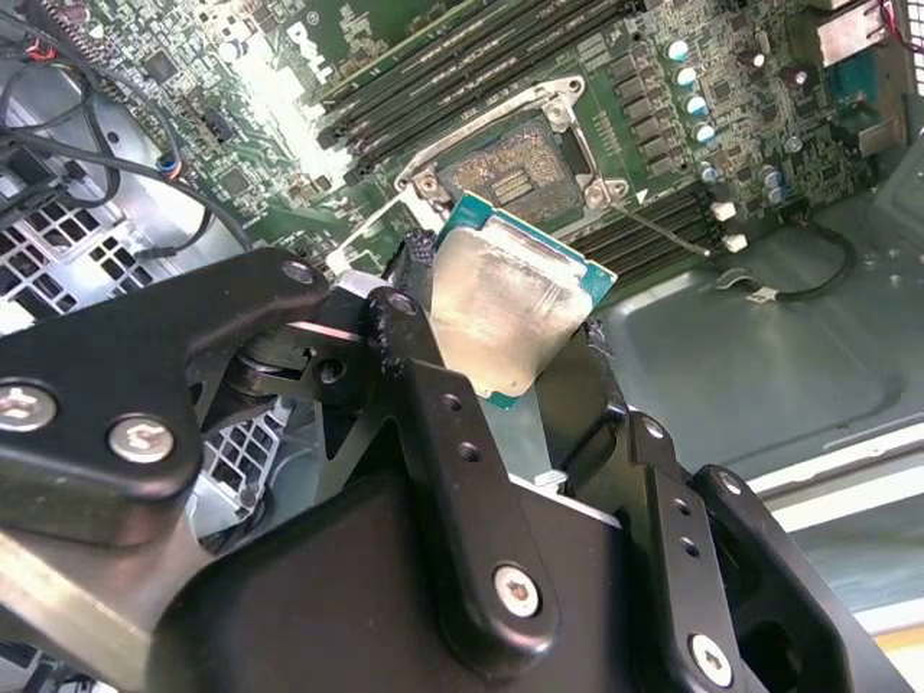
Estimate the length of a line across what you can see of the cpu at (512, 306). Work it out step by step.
True span ≈ 4.4 cm
Opposite edges: (435, 242), (562, 347)
Apparent span = sqrt((562 - 435)^2 + (347 - 242)^2) = 165 px
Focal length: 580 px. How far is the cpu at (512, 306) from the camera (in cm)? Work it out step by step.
Distance = focal length * true span / apparent span = 580 * 4.4 / 165 = 15.5 cm
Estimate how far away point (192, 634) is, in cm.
5.1
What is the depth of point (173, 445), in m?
0.06
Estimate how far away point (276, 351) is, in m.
0.10
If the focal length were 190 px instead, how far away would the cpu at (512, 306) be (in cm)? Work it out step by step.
Distance = focal length * true span / apparent span = 190 * 4.4 / 165 = 5.1 cm
